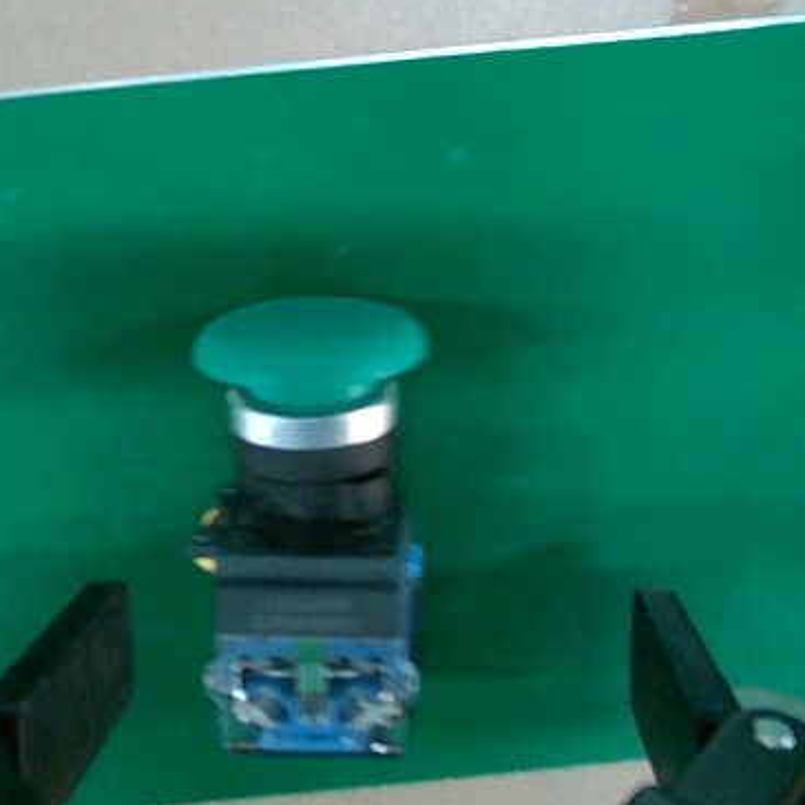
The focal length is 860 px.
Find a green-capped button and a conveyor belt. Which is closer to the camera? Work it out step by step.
Green-capped button: pixel (310, 518), depth: about 14.0 cm
Conveyor belt: pixel (728, 430), depth: about 16.6 cm
Comparison: 14.0 < 16.6
Answer: green-capped button
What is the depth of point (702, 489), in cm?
16.8
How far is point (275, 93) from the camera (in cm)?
15.2
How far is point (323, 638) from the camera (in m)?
0.138
